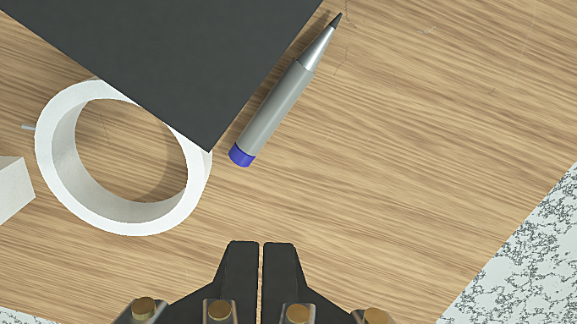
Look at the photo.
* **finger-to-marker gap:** 10.7 centimeters
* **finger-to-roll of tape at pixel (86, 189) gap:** 16.1 centimeters
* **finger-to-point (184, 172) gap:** 13.5 centimeters
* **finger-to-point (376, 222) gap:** 15.2 centimeters
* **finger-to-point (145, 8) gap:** 8.4 centimeters
